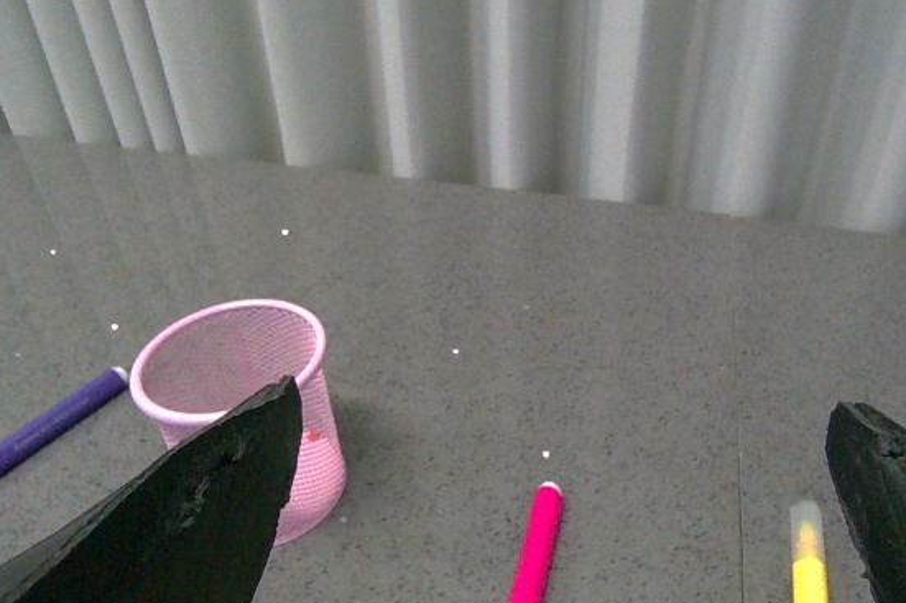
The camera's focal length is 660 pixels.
For the TCP to reach the purple pen seen at (53, 424), what translation is needed in the TCP frame, in millimeters? -> left 289 mm / down 212 mm / forward 218 mm
Is the yellow pen seen at (808, 589) positioned to the left or right of the gripper in this frame? -> right
Determine which is closer to the fingertips between the pink cup seen at (234, 367) and the pink pen seen at (533, 564). -> the pink pen
Looking down the gripper's axis, how far ahead of the tips is the yellow pen seen at (808, 589), in millimeters? -> about 110 mm
